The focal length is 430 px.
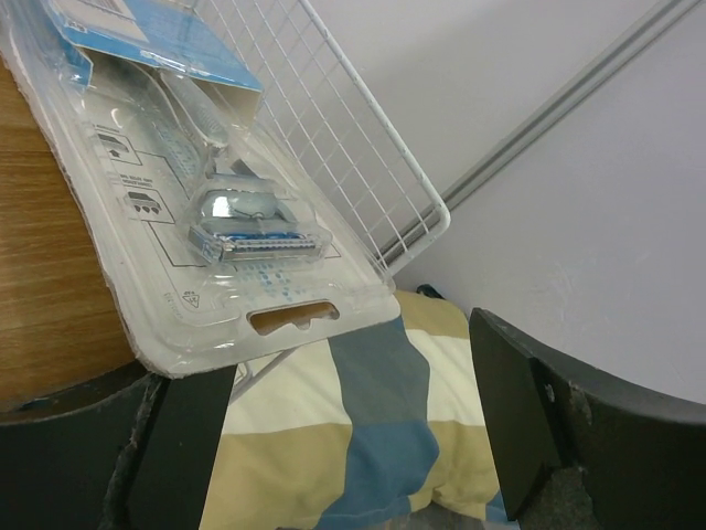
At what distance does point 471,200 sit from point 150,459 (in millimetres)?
738

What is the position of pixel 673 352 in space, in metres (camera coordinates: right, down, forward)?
(0.420, 0.115, 0.572)

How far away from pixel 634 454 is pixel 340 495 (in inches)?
17.69

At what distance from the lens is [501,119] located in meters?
0.638

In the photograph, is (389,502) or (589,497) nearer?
(589,497)

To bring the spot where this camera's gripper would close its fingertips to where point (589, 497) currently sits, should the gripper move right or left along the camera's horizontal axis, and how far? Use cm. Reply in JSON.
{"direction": "right", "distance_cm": 4.1}

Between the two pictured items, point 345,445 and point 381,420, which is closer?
point 345,445

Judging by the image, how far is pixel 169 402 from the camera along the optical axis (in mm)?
93

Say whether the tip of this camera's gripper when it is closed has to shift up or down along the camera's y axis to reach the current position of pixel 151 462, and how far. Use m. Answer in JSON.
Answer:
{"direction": "down", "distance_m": 0.021}

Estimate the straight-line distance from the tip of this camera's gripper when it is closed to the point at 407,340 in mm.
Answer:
456

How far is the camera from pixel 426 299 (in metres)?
0.720

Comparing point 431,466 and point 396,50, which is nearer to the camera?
point 396,50

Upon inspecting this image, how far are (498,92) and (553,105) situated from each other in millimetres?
124

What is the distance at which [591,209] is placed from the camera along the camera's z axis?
0.633m

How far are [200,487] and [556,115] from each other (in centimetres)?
69.3

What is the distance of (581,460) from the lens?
0.245 ft

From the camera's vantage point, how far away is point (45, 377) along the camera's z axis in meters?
0.114

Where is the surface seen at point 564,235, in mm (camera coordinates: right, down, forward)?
(316, -47, 662)

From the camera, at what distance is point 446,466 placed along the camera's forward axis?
587 millimetres

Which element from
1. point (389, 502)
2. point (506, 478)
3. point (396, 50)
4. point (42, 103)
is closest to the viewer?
point (506, 478)

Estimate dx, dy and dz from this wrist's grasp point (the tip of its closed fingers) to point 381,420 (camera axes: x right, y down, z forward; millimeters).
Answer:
(26, 154, 335)

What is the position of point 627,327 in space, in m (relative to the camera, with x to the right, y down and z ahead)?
(0.381, 0.086, 0.609)

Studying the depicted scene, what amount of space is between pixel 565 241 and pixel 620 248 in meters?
0.077

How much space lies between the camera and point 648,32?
1.848 ft

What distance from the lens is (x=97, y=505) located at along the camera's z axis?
2.75 inches

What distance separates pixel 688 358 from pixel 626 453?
642 mm

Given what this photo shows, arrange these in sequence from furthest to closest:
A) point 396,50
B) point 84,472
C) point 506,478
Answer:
point 396,50 → point 506,478 → point 84,472
